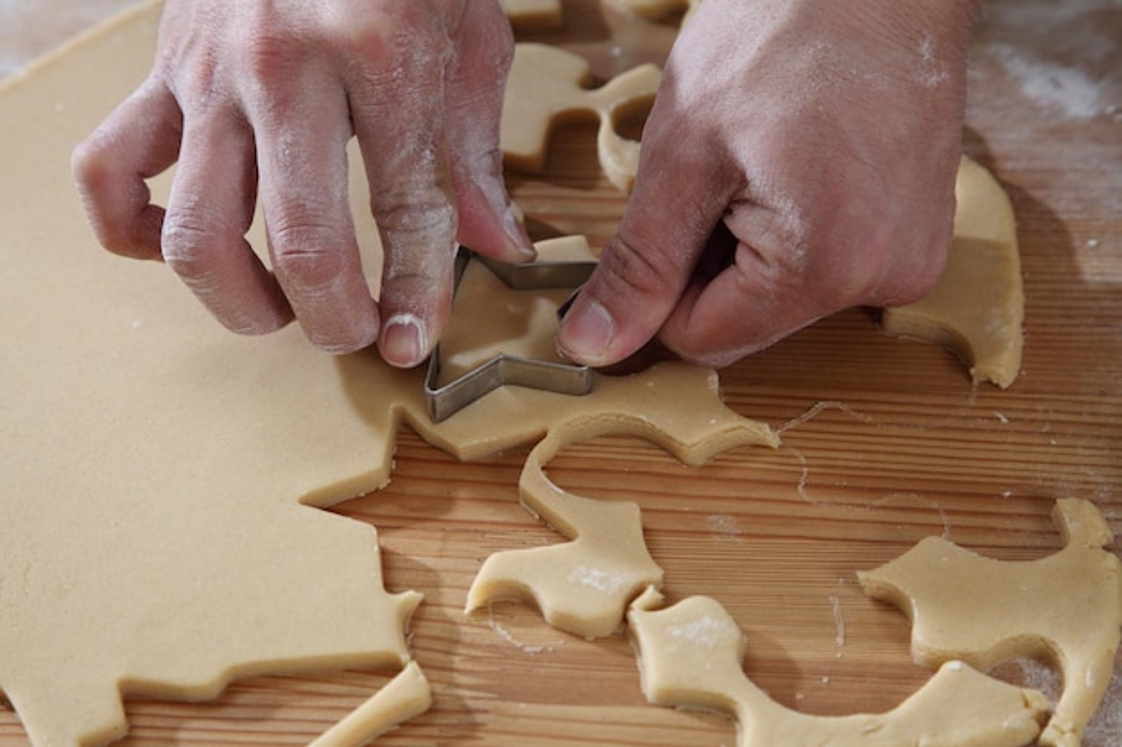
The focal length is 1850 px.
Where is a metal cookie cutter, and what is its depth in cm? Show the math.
Location: (502, 360)
Endpoints: (440, 421), (572, 262)
Size in pixels = sqrt((572 - 440)^2 + (421 - 262)^2) = 207 px
True size: about 6.5 cm
Distance from the camera = focal length * true size / size in pixels = 1850 * 6.5 / 207 = 58.1 cm
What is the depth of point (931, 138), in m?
0.569
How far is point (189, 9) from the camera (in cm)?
57.8
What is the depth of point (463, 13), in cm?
59.2
